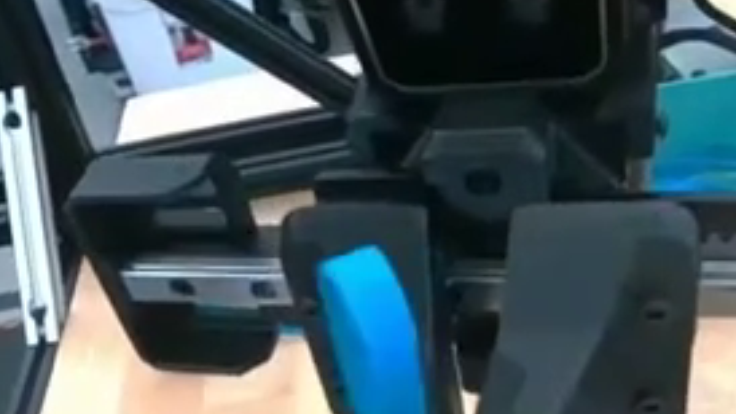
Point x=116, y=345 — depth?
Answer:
48cm.
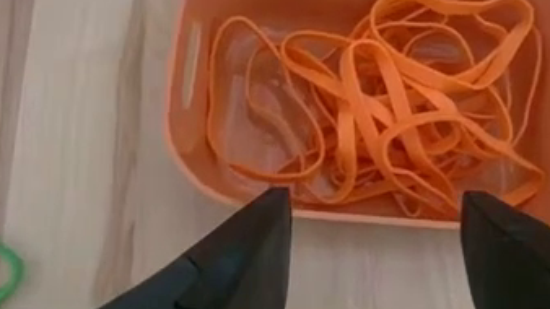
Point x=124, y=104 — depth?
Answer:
23cm.
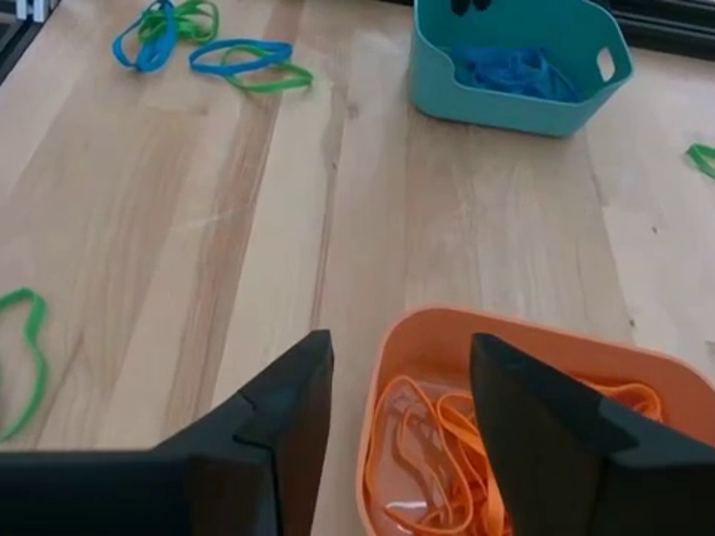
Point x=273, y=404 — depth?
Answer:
7cm.
